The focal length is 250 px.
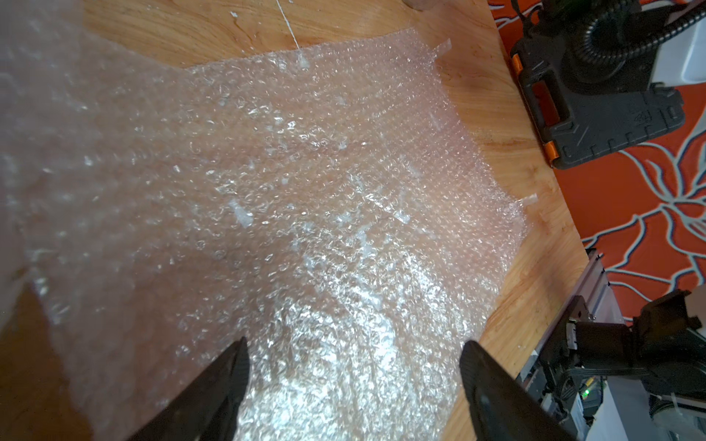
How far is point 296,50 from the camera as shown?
0.694ft

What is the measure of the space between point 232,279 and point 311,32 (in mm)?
211

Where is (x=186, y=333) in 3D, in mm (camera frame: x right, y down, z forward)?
(-86, 57, 125)

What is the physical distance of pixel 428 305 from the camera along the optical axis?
22.3 cm

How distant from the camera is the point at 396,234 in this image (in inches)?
8.77

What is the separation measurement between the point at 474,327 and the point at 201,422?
0.25m

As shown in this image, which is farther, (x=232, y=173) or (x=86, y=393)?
(x=232, y=173)

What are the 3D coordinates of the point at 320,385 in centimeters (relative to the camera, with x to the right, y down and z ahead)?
(-2.3, 10.1, 15.4)

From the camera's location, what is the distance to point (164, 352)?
11.9cm

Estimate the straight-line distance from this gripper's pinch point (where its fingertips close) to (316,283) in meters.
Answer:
0.08

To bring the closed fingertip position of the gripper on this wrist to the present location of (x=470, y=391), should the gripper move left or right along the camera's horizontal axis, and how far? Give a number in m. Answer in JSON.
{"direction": "right", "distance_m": 0.040}

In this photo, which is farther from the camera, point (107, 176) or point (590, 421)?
point (590, 421)

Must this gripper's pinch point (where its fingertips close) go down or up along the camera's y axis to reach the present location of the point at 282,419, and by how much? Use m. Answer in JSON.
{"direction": "down", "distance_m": 0.058}

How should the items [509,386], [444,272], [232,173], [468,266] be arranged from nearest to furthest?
[509,386] < [232,173] < [444,272] < [468,266]

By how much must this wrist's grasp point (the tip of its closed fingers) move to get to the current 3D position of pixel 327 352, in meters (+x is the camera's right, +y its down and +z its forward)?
(-0.020, 0.035, 0.067)

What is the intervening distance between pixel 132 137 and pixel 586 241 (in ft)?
2.58

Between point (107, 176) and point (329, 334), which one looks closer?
point (107, 176)

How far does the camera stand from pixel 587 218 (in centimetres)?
55.6

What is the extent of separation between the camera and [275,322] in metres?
0.15

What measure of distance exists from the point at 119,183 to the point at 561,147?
2.116ft

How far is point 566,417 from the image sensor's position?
0.29 meters

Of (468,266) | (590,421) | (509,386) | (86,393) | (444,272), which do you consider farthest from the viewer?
(590,421)

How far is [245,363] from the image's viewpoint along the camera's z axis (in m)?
0.09

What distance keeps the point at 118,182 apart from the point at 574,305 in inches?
22.08

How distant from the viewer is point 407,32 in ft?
1.06

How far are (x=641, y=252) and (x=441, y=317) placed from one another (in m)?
0.59

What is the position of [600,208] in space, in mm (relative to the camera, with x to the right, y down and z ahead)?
(530, -9, 538)
